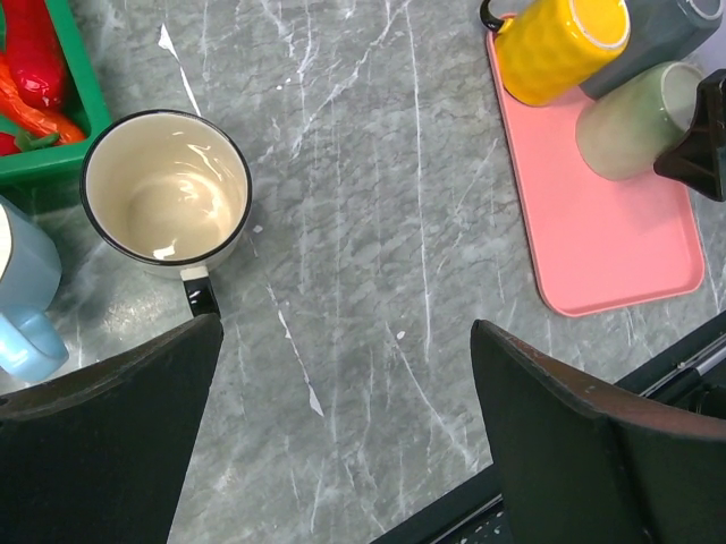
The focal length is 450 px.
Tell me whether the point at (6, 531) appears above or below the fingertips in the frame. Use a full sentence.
The point at (6, 531) appears below the fingertips in the frame.

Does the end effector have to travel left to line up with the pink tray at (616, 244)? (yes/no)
No

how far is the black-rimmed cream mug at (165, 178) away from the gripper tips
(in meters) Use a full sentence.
From the fingertips, the distance to the black-rimmed cream mug at (165, 178) comes to 0.233 m.

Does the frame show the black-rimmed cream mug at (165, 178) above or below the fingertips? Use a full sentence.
The black-rimmed cream mug at (165, 178) appears above the fingertips in the frame.

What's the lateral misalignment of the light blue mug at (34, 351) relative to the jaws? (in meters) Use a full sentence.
Laterally, the light blue mug at (34, 351) lies away from the gripper tips by 0.144 m left.

